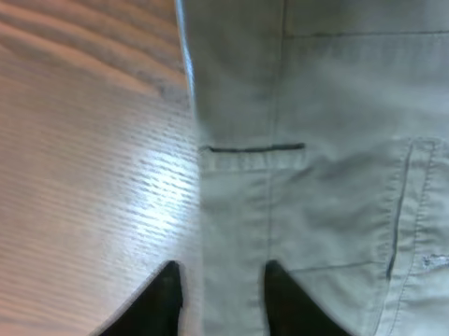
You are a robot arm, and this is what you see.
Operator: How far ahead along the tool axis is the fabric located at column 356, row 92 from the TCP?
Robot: 8cm.
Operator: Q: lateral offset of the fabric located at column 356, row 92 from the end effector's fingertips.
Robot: 7cm to the right.
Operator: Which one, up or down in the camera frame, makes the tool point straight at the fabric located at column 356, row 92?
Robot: Up.
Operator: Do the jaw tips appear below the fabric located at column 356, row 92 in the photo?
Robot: Yes.
